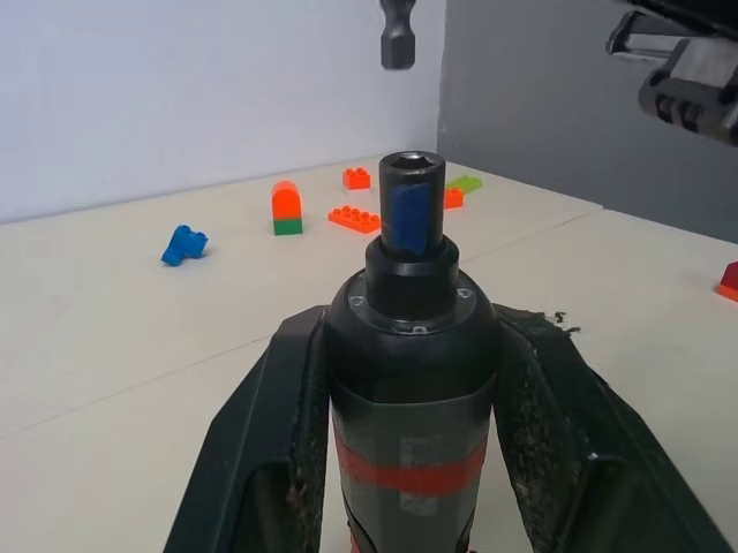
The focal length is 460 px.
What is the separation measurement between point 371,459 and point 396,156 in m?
0.055

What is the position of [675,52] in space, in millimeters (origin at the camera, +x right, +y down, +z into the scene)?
(69, -51, 102)

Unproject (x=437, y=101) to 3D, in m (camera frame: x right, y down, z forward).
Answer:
(0.137, -0.352, 0.914)

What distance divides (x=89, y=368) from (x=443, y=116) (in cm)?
80.9

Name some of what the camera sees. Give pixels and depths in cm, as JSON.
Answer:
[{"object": "screwdriver", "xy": [409, 289], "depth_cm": 7.6}]

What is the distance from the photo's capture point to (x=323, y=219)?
0.551 m

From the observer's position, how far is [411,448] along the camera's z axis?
0.083 m

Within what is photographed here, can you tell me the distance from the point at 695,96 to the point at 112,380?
31.2 centimetres

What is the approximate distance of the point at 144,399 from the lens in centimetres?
27.0

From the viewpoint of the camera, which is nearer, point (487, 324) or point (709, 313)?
point (487, 324)

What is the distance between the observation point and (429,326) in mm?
78

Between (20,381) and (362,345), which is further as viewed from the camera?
(20,381)

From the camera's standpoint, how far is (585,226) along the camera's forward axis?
0.553 m

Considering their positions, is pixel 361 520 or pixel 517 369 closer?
pixel 517 369

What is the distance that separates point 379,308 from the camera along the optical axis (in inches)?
3.14

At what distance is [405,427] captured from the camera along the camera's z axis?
8.0cm

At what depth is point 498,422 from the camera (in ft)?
0.282
